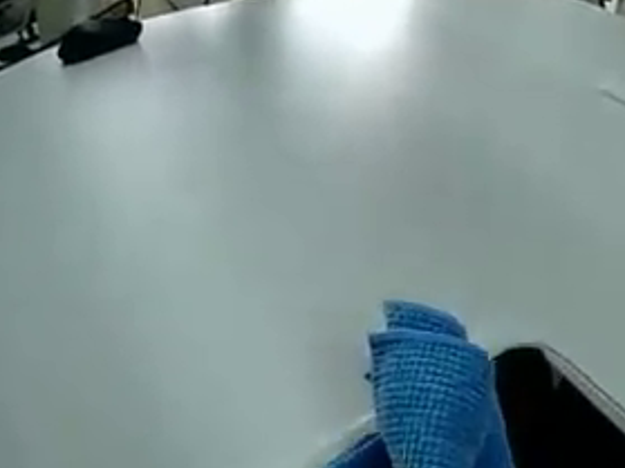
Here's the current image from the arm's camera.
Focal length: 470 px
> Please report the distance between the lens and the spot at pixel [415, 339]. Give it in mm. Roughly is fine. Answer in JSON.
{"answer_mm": 117}
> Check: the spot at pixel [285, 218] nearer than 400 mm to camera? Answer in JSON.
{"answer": true}
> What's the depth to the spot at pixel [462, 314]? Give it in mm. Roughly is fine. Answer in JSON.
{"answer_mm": 175}
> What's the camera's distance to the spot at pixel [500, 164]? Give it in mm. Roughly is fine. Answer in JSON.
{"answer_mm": 264}
